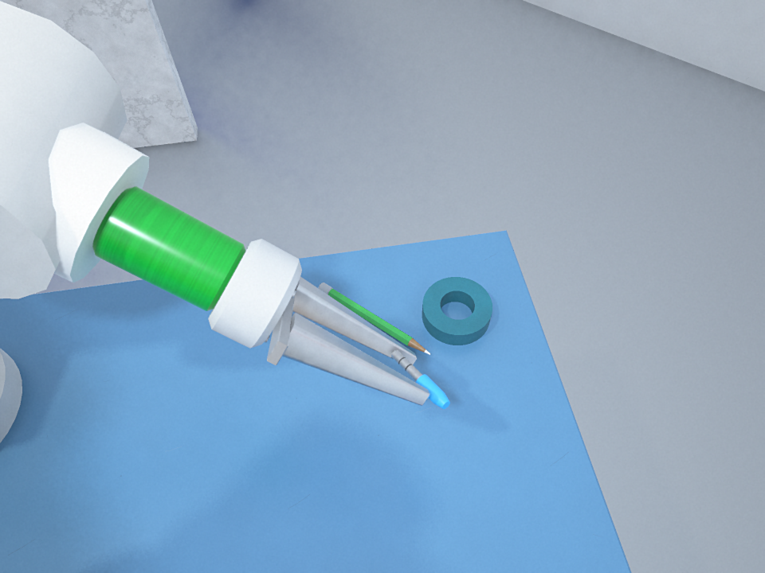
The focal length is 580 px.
### Measured from the camera, is the point at (484, 305) farther than the plug at (422, 380)? Return a boolean.
true

### how far away is the point at (673, 94) from the point at (595, 1)
20.6 inches

### Need the farther of the point at (217, 150) and the pencil at (371, 317) from the camera.
the point at (217, 150)

### From the camera, how far is the point at (595, 1)?
91.4 inches

### Find the distance between the point at (476, 126) and the camera.
80.9 inches

### Camera distance of the point at (98, 451)?
18.9 inches

